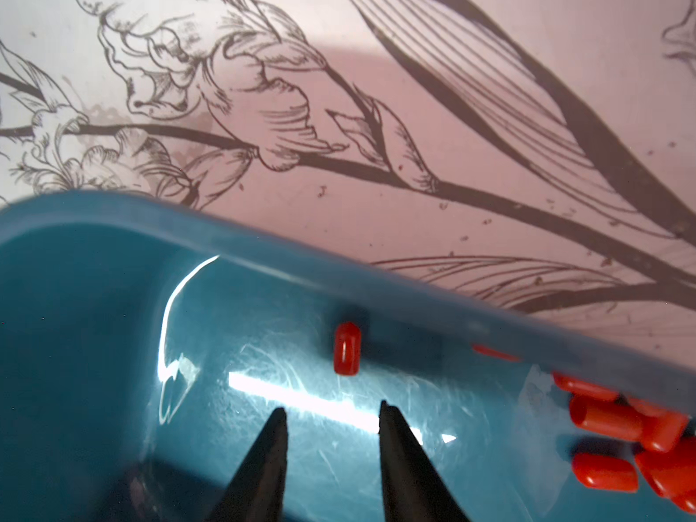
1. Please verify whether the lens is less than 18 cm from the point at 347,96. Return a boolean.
True
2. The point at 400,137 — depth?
10.6 cm.
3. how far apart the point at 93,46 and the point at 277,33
7.5 cm.
